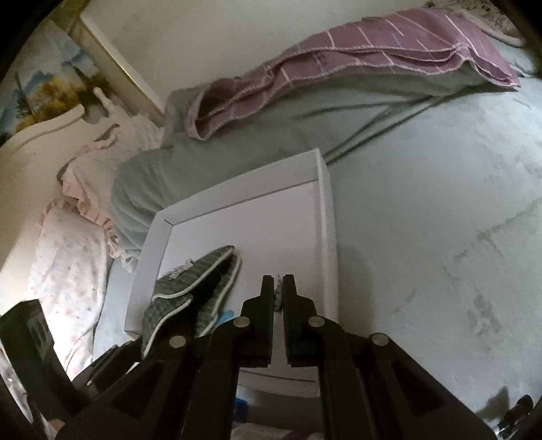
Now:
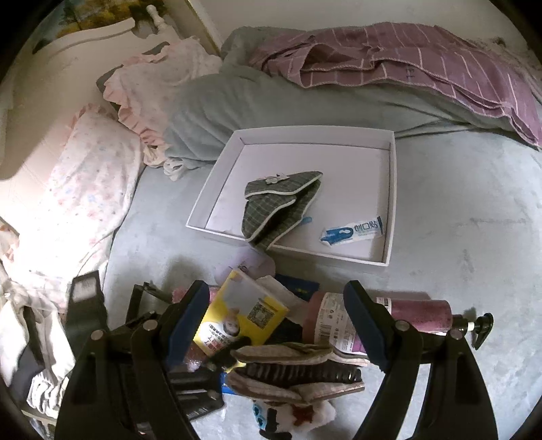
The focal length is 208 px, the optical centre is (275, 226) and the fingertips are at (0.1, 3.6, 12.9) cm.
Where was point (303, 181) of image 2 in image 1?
[202, 268]
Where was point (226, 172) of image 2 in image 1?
[155, 265]
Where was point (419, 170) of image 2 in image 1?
[377, 192]
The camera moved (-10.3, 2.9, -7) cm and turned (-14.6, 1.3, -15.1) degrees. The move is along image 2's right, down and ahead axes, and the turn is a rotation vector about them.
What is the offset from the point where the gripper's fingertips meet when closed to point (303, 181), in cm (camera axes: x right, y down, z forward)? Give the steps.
Same point in image 1: (202, 268)
Lens distortion: small
Corrected for the turn = (202, 268) rotated by (14.6, -1.3, 15.1) degrees = (196, 194)
Parallax in x = 196 - 303 = -107 px
Pixels from centre = 196 - 275 = -79 px
Depth = (focal length × move right - pixels from centre × move ahead) / parallax = (208 × (-10.3) - (-79) × (-7)) / (-107) = (-2142.4 - 553) / (-107) = -2695.4 / (-107) = 25.2 cm
Right of the camera ≈ 3.4 cm
Down from the camera ≈ -5.6 cm
From the fingertips = (right, down, depth) - fingertips = (3.4, -5.6, 25.2) - (0.1, 3.6, 12.9) = (3.3, -9.2, 12.3) cm
Would the fingertips close on that exact spot? no
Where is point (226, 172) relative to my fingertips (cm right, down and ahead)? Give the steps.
Same point in image 1: (155, 265)
Lens distortion: too large to triangulate
Estimated depth ≈ 33.7 cm
Right of the camera ≈ -8.3 cm
Down from the camera ≈ -9.2 cm
From the fingertips = (right, down, depth) - fingertips = (-8.3, -9.2, 33.7) - (0.1, 3.6, 12.9) = (-8.4, -12.8, 20.8) cm
Would the fingertips close on that exact spot? no
